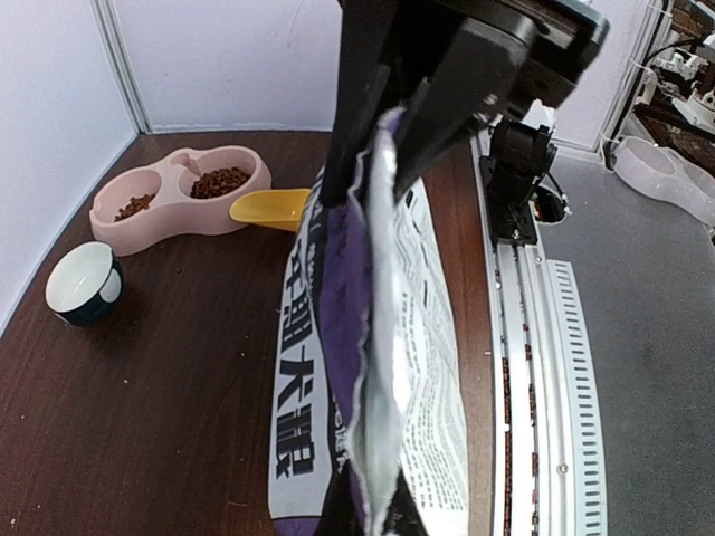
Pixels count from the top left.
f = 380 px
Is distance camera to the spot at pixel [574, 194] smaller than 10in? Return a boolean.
false

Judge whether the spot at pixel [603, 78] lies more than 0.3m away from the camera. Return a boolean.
true

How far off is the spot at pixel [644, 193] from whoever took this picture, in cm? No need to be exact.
58cm

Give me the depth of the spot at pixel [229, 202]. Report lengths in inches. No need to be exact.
19in

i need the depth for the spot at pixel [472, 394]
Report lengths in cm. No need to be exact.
37cm

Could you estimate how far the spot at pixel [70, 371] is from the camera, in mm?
369mm

